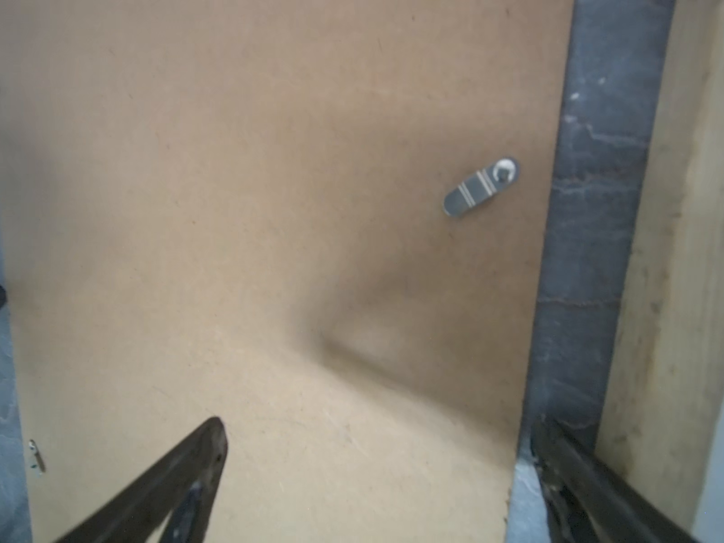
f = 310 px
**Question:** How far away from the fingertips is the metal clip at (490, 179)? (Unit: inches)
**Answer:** 3.2

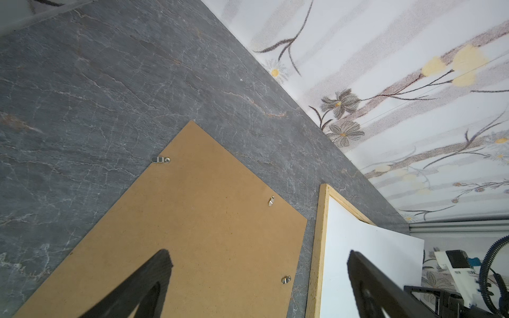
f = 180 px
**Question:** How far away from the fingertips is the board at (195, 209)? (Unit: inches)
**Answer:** 7.5

